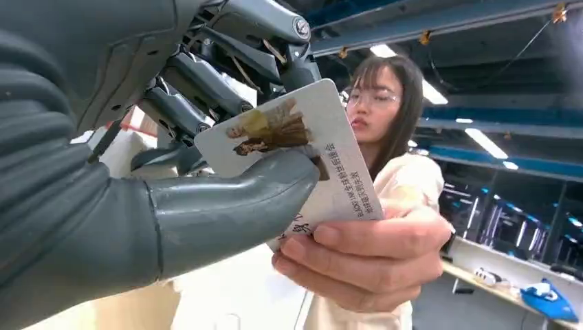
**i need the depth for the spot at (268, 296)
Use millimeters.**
372

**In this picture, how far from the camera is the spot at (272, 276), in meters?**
0.370

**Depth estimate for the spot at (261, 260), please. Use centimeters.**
35.8

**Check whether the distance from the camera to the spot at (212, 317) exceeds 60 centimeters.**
no

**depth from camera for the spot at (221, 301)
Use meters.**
0.336

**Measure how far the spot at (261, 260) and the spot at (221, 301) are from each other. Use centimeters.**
6.3

